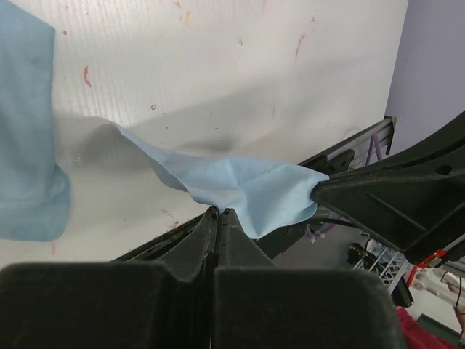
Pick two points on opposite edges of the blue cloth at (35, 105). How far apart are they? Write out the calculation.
True size ≈ 12.8 cm
Endpoints: (35, 17), (35, 240)
Size in pixels = 240 − 17 = 223 px
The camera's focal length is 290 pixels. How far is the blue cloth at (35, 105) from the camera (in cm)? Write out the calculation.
Depth = focal length × true size / size in pixels = 290 × 12.8 / 223 = 16.6 cm
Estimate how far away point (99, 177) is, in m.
0.206
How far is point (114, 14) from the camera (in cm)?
18.0
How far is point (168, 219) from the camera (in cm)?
26.5
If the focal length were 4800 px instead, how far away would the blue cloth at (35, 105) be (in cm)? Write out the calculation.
Depth = focal length × true size / size in pixels = 4800 × 12.8 / 223 = 275.5 cm
